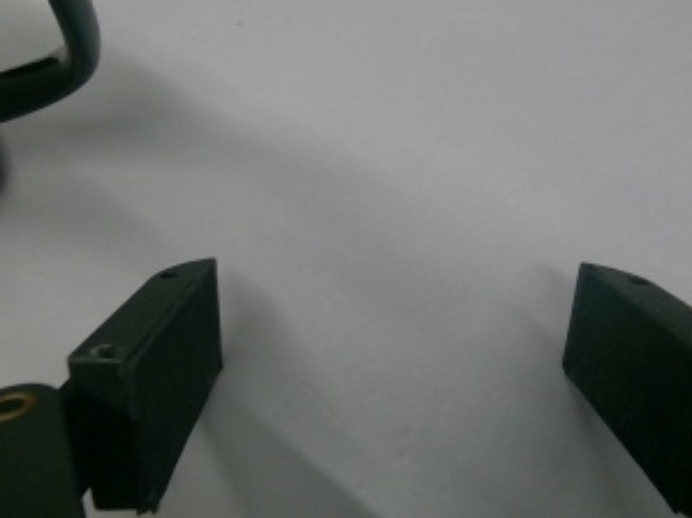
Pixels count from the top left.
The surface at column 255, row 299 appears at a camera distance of 11.0 cm.
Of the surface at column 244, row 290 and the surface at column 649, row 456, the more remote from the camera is the surface at column 244, row 290.
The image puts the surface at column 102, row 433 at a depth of 6.1 cm.
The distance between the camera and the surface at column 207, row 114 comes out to 13.7 cm.
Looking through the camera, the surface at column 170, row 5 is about 16.0 cm away.
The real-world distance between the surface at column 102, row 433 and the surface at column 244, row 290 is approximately 5.3 cm.
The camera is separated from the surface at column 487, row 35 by 15.3 cm.
